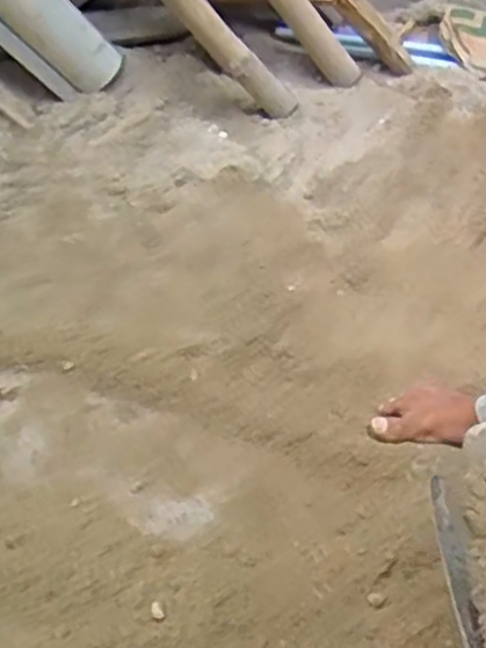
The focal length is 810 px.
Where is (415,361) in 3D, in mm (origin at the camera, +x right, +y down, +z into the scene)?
(235, 50, 1083)

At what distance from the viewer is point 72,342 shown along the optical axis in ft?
3.661

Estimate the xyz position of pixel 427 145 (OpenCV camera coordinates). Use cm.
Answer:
(33.2, -32.2, 142.6)

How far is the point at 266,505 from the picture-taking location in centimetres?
94.8

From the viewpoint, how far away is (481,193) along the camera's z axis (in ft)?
4.391

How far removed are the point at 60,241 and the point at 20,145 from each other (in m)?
0.267

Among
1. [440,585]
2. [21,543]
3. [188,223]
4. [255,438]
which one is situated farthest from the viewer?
[188,223]

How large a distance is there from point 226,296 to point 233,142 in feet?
1.287

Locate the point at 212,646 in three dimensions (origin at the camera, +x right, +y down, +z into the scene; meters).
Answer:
(-0.028, 0.320, 0.822)

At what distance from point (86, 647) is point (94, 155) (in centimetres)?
85.0

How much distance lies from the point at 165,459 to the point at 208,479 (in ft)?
0.193

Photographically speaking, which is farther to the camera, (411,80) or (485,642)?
(411,80)

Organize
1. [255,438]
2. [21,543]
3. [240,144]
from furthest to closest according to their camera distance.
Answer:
1. [240,144]
2. [255,438]
3. [21,543]

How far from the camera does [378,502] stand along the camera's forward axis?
3.045ft

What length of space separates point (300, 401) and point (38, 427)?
32.3cm

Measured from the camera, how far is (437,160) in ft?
4.585

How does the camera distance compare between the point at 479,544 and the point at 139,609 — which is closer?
the point at 479,544

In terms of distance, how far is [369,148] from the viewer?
1.424 metres

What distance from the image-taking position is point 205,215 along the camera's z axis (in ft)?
4.317

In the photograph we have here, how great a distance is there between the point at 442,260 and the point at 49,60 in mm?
769

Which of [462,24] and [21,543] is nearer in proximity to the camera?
[21,543]

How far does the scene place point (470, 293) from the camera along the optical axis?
1.190m

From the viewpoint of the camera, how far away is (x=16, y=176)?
1386 mm
